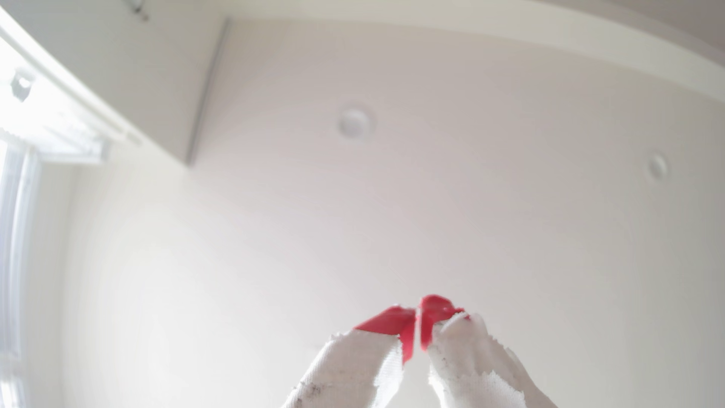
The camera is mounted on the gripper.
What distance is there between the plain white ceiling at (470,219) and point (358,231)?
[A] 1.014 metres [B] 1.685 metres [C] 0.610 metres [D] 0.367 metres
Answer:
[D] 0.367 metres
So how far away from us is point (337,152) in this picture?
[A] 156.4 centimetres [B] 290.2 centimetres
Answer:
[A] 156.4 centimetres
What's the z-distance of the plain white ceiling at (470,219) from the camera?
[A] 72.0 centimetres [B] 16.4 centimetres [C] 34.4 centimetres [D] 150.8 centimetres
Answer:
[D] 150.8 centimetres
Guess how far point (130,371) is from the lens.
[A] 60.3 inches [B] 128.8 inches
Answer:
[A] 60.3 inches
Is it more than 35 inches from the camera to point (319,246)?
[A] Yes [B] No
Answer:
[A] Yes
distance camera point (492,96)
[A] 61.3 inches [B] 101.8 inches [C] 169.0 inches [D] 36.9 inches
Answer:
[A] 61.3 inches
